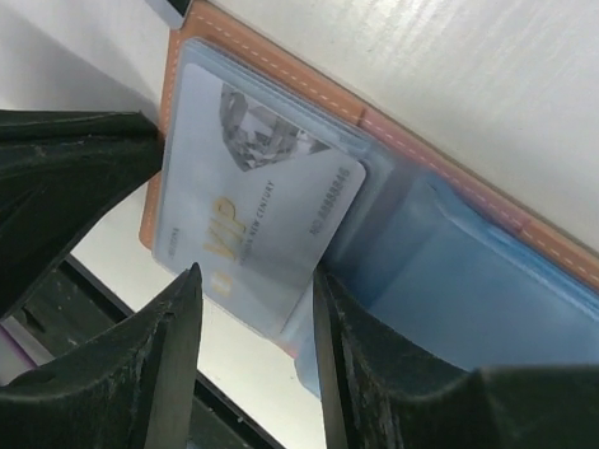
Q: Range to the pale VIP card at (257, 192) (metres)? A rough figure will do.
A: It's 0.14 meters away.
